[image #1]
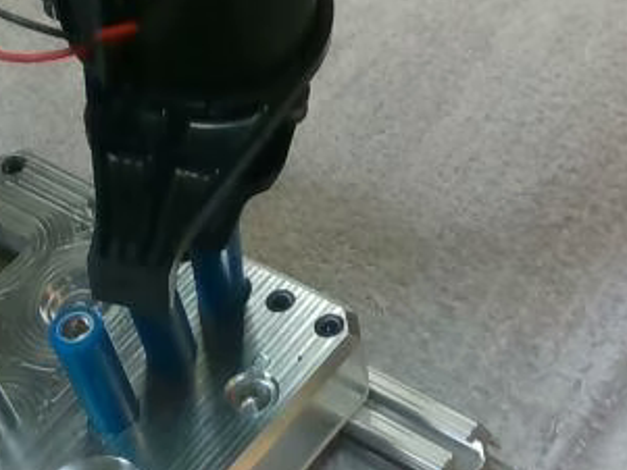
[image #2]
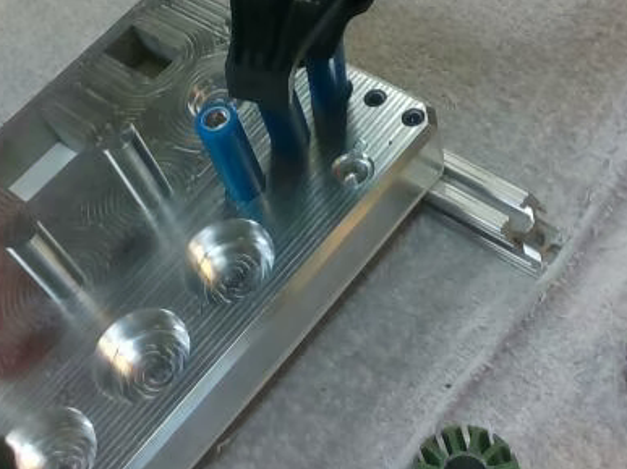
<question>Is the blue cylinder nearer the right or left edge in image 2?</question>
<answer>left</answer>
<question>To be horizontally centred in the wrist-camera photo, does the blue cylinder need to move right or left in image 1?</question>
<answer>right</answer>
